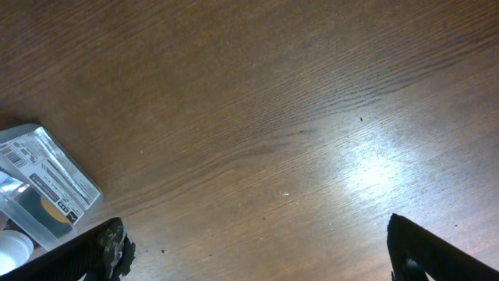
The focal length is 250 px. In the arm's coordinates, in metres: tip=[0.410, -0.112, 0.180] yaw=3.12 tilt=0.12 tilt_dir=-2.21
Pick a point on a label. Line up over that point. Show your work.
Label: pixel (32, 151)
Spot straight below the gripper: (236, 115)
Gap right in the image ~ -0.187 m
Gap up in the image ~ -0.022 m
Image right, in the arm's axes = (cos(yaw), sin(yaw)) = (cos(3.12), sin(3.12)) = (-1.000, 0.022)
Image up, in the arm's axes = (-sin(yaw), cos(yaw)) = (-0.022, -1.000)
Move = gap right * image right + gap up * image up = -0.187 * (-1.000, 0.022) + (-0.022) * (-0.022, -1.000) = (0.187, 0.018) m
Goal = tip + move = (0.410, -0.112) + (0.187, 0.018) = (0.597, -0.094) m
Length of the move = sqrt(0.187**2 + 0.018**2) = 0.188 m
Lined up already (within 0.02 m)? 0.188 >= 0.02, so no
